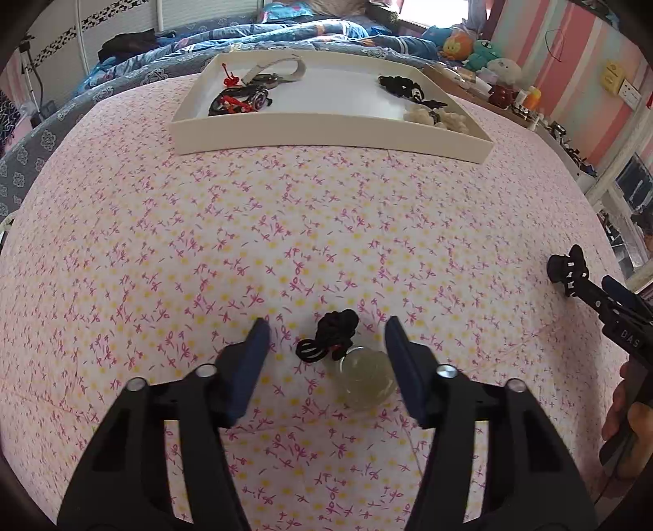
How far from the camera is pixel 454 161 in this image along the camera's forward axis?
9.23 inches

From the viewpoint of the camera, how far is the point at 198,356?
0.112m

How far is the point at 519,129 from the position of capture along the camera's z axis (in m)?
0.367

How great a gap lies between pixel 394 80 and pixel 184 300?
384mm

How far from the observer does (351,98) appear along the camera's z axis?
268mm

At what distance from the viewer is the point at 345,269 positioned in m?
0.150

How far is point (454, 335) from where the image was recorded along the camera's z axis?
0.452 feet

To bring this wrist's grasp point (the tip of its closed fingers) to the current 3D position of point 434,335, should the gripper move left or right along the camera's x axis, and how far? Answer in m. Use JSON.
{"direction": "right", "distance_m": 0.065}

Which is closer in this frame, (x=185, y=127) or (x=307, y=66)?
(x=185, y=127)

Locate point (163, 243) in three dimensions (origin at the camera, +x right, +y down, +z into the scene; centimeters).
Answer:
(-10.6, -1.1, 14.0)

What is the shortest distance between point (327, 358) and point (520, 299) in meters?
0.163

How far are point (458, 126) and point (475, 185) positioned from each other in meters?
0.075

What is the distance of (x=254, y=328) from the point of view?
0.104 m

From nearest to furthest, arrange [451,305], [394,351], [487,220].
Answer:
[394,351], [451,305], [487,220]

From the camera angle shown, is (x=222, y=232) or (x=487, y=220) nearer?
(x=222, y=232)

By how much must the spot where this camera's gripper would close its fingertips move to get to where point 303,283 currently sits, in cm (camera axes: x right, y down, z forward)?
(-1.2, -2.2, 1.1)

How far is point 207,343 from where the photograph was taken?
0.117 metres

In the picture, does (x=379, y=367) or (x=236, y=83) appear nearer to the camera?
(x=379, y=367)

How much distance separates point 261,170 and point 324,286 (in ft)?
0.344

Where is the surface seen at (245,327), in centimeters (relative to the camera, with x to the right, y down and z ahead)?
(-4.2, 3.5, 12.5)

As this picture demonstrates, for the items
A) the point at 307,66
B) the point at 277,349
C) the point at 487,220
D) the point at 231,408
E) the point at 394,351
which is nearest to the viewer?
the point at 231,408

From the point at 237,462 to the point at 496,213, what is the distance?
281 mm

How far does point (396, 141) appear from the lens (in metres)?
0.211

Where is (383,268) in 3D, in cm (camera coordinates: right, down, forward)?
(3.6, 0.5, 15.4)

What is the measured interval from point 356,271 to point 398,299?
31mm

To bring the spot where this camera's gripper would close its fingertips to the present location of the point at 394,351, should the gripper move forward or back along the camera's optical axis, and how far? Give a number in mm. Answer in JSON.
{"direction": "back", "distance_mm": 33}

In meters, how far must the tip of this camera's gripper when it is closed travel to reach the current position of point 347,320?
0.016
